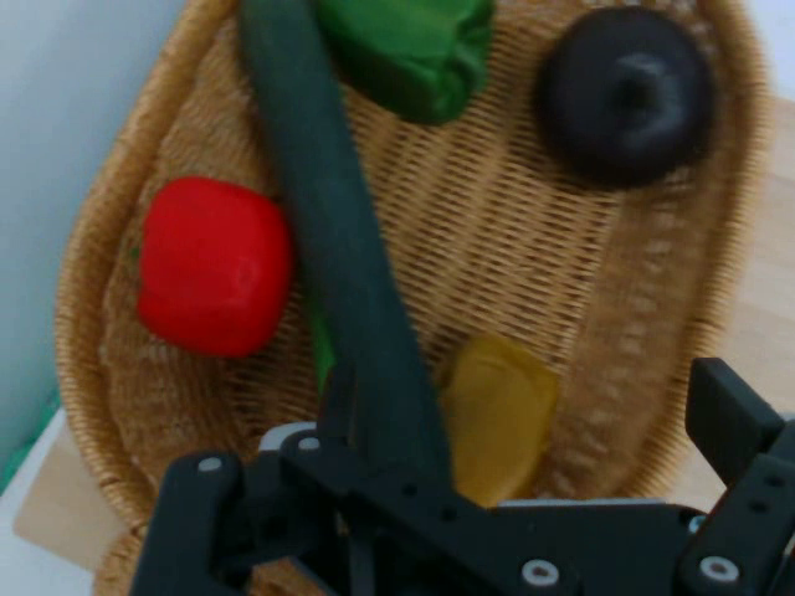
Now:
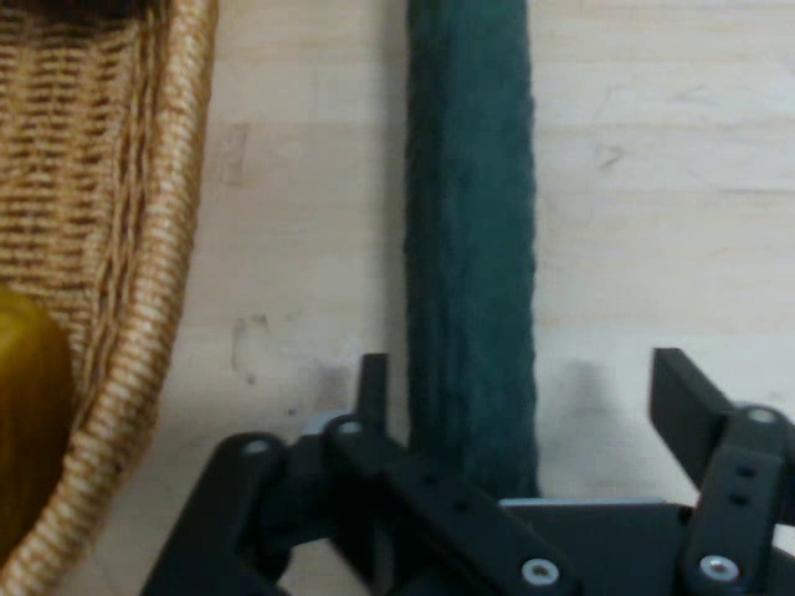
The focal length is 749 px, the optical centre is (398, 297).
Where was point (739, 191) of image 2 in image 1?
out of view
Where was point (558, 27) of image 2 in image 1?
out of view
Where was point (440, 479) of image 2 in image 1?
on the gripper
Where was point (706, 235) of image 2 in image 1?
out of view
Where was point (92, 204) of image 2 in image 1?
[570, 309]
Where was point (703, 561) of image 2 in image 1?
on the gripper
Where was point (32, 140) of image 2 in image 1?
[540, 251]
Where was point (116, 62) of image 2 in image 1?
[606, 215]
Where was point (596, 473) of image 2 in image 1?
out of view
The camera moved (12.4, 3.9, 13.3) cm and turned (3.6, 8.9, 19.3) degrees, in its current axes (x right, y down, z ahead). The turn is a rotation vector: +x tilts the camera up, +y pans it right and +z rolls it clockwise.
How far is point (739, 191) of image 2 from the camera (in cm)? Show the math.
In image 1: out of view, so can't triangulate
Estimated depth ≈ 24.1 cm
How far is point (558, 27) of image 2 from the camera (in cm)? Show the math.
In image 1: out of view, so can't triangulate
Estimated depth ≈ 26.2 cm
